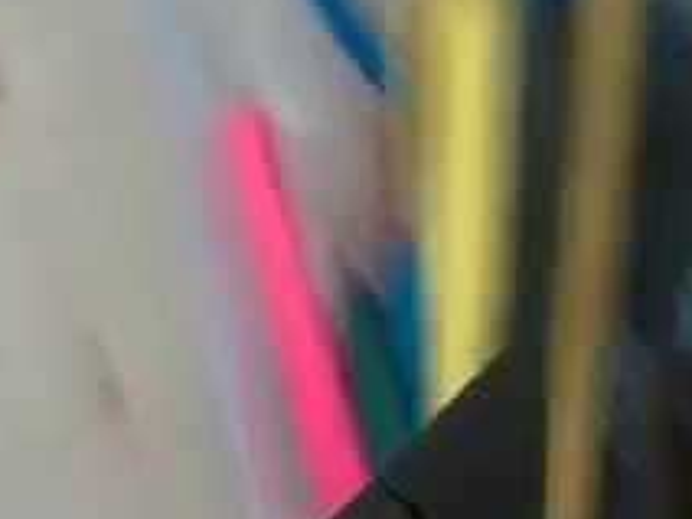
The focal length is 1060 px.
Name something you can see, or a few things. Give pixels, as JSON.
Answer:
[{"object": "yellow pencil", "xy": [582, 269]}]

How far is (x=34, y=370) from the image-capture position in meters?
0.220

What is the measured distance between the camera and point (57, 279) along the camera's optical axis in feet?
0.721

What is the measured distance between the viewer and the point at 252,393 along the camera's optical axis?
0.682 ft

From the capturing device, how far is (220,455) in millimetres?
209

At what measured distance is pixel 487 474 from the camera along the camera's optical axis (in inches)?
3.01

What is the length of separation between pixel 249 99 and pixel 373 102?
2.5 cm

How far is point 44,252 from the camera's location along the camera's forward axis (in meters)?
0.221

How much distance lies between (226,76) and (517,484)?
15.1 cm

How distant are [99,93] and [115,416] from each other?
0.210ft

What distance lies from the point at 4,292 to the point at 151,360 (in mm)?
34

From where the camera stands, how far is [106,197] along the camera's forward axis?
0.716ft

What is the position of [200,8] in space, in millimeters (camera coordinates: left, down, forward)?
(28, -50, 216)

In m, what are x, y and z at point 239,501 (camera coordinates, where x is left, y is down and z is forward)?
(0.019, 0.045, 0.207)

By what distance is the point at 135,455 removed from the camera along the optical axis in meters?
0.213
